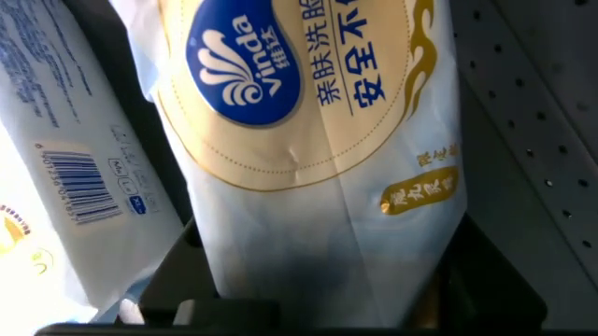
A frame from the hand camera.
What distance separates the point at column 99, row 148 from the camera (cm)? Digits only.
13.2
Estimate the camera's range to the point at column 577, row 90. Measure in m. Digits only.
0.169
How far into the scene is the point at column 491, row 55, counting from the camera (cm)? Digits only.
19.8
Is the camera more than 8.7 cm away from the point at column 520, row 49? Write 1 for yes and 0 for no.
1
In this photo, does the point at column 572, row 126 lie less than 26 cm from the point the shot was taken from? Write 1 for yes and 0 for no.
1
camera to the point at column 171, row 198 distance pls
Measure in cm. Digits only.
19.7
